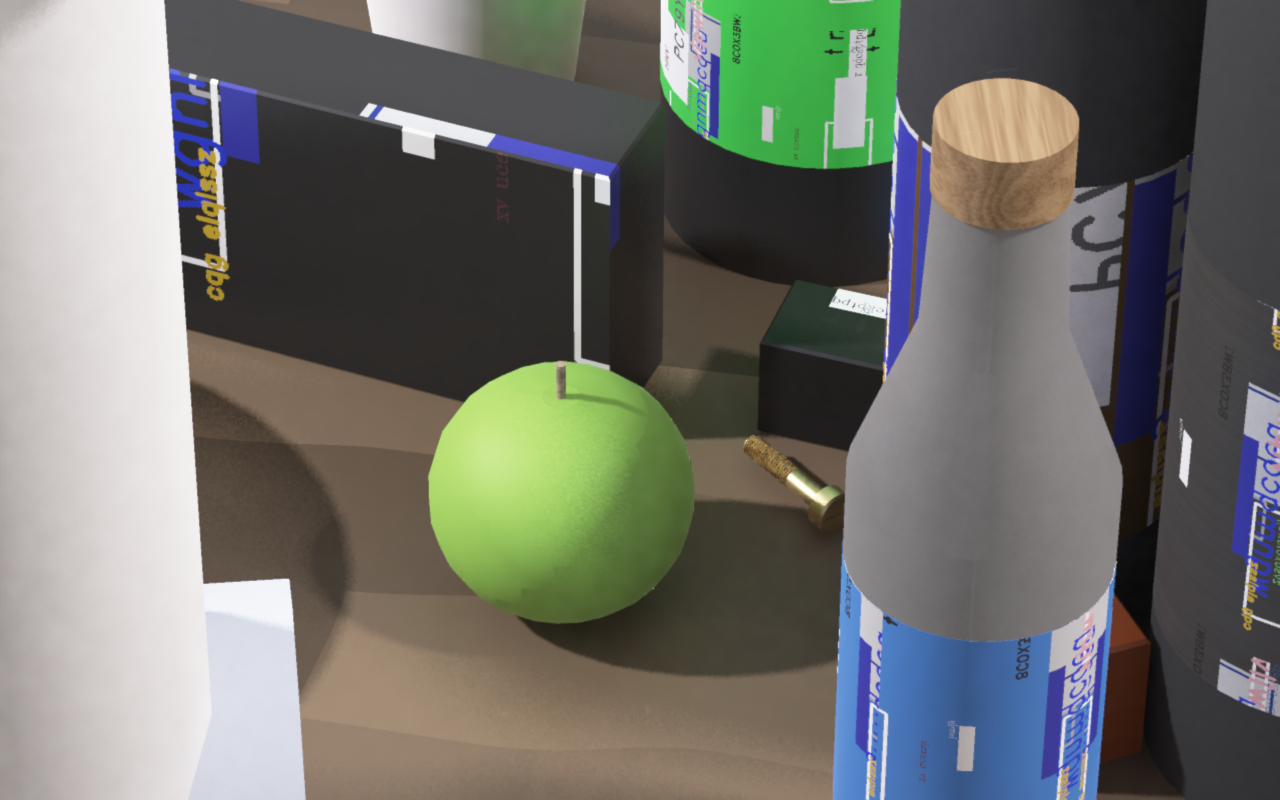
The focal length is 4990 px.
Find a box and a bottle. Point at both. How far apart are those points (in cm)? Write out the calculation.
Box: at (410, 203), depth ≈ 128.8 cm
Bottle: at (982, 492), depth ≈ 105.5 cm
Difference across the image ≈ 14.9 cm
Depth difference = 128.8 − 105.5 = 23.3 cm
Straight-line distance = √(difference across the image² + depth difference²) = √(14.9² + 23.3²) = 27.7 cm
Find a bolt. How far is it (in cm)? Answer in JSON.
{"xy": [800, 485], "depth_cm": 128.4}
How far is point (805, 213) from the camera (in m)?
1.348
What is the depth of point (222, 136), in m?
1.300
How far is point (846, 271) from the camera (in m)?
1.360
